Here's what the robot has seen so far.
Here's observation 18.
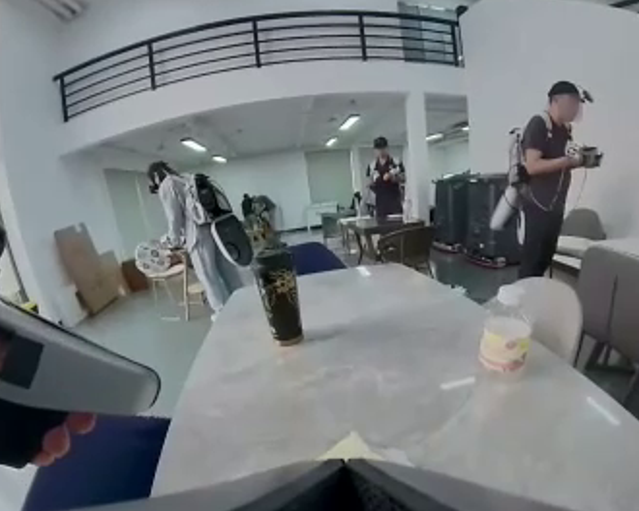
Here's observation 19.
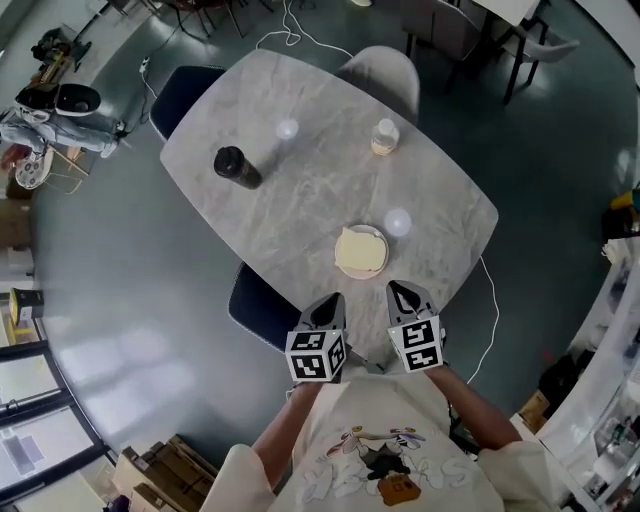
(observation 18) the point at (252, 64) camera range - 3.76m
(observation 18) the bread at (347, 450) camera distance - 0.27m
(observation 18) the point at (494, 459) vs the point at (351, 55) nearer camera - the point at (494, 459)
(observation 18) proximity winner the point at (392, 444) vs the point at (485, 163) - the point at (392, 444)
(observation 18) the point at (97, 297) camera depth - 3.75m
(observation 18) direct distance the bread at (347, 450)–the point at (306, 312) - 0.42m
